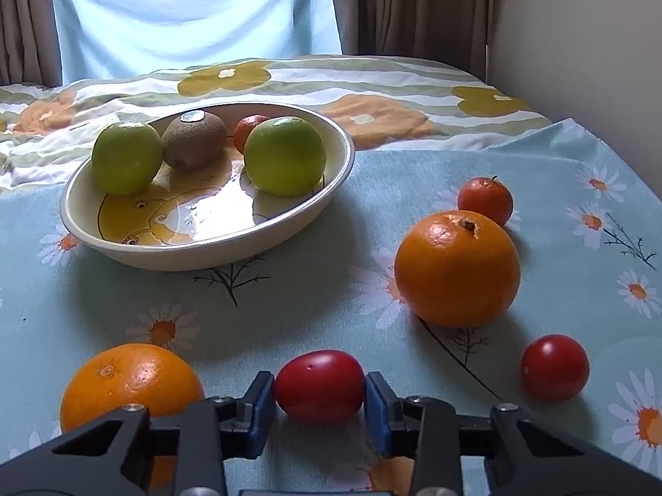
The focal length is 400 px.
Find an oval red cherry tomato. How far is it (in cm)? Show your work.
Position in the image: (320, 382)
Endpoints: (319, 350), (319, 423)
Size in pixels = 423 - 350 = 73 px
Physical size ≈ 2.6 cm
Depth = focal length × physical size / size in pixels = 400 × 2.6 / 73 = 14.2 cm
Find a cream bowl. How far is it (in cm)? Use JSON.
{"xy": [182, 261], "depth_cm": 19.8}
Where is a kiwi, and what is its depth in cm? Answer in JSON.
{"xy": [194, 138], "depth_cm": 27.4}
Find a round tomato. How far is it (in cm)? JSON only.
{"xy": [554, 367], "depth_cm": 14.8}
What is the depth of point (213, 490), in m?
0.060
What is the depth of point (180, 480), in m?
0.063
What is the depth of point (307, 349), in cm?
18.6
